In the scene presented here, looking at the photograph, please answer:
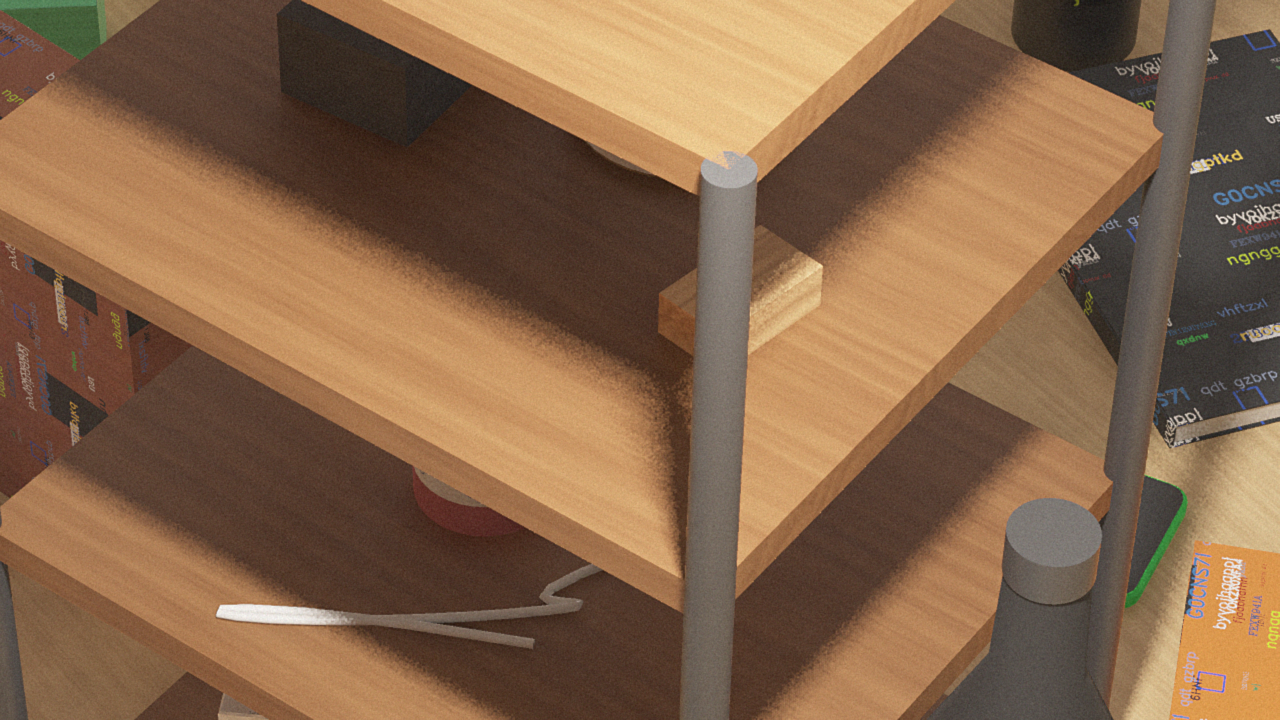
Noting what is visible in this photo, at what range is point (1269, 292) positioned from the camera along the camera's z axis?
5.749 ft

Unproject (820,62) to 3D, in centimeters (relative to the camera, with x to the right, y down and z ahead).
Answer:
(4.9, -8.1, 108.4)

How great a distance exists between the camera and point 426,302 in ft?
4.112

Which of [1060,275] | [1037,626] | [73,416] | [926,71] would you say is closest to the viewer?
[1037,626]

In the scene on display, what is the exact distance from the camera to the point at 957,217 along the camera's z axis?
1287mm

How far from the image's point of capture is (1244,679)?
5.182 feet

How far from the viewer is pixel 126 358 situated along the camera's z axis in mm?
1531

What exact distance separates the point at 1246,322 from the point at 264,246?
60.6 centimetres

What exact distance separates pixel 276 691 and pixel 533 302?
0.614 feet

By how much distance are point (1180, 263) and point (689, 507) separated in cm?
67.3

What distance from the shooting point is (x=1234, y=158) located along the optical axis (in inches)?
71.54

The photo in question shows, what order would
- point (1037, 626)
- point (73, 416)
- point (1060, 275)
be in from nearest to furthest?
point (1037, 626), point (73, 416), point (1060, 275)

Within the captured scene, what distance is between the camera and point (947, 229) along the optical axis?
1.283m

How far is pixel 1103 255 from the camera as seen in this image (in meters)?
1.768

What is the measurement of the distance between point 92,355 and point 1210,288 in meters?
0.509

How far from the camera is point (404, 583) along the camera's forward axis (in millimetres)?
1391

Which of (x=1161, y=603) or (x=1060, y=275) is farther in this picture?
(x=1060, y=275)

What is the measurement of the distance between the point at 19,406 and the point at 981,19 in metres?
0.541

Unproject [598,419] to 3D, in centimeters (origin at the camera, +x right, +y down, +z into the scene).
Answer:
(-1.3, 1.8, 121.7)

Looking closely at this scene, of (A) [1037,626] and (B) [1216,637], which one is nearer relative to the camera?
(A) [1037,626]

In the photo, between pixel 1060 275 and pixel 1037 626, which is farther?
pixel 1060 275

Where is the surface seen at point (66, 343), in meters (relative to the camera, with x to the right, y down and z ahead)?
(-0.224, -0.006, 1.558)

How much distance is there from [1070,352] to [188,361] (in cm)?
44.8
